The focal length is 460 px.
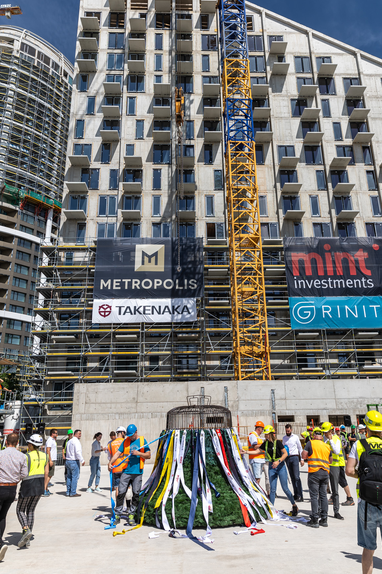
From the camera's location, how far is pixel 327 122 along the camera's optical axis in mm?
44561

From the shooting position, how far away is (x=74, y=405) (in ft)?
97.8

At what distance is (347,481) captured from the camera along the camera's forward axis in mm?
16166

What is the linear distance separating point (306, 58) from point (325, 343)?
2903 centimetres

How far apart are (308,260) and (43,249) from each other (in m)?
22.6

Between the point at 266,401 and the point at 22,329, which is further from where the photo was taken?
the point at 22,329

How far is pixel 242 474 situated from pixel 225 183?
1361 inches

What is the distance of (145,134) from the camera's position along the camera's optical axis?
142ft

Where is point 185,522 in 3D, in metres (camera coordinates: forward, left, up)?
(9.14, 0.10, -4.55)

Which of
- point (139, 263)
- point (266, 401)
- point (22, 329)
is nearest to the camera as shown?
point (266, 401)

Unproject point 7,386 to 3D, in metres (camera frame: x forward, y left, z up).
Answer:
(60.36, 23.38, -12.68)

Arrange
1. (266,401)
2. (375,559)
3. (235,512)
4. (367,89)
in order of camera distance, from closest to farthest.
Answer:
(375,559), (235,512), (266,401), (367,89)

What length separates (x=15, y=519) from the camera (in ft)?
35.9

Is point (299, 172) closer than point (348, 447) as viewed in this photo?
No

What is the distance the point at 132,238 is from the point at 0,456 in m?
30.7

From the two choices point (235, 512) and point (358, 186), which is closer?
point (235, 512)

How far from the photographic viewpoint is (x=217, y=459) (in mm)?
10064

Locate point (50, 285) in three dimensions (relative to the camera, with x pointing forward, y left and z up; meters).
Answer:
(38.76, 11.61, 0.15)

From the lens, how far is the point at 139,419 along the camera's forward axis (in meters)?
28.7

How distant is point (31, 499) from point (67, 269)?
107 ft

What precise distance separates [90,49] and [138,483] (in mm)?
45472

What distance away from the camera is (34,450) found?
335 inches

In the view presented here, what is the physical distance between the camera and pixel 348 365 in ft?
125
